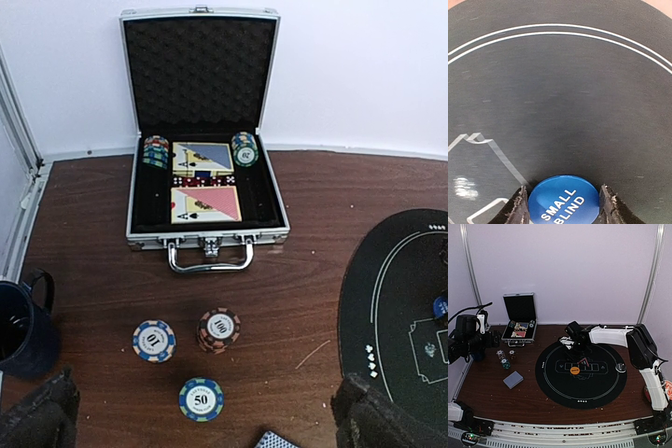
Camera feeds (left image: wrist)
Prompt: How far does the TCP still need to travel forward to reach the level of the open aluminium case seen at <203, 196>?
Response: 13.7 inches

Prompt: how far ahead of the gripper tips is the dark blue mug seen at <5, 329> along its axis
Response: 6.7 inches

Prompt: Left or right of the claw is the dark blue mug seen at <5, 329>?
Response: Left

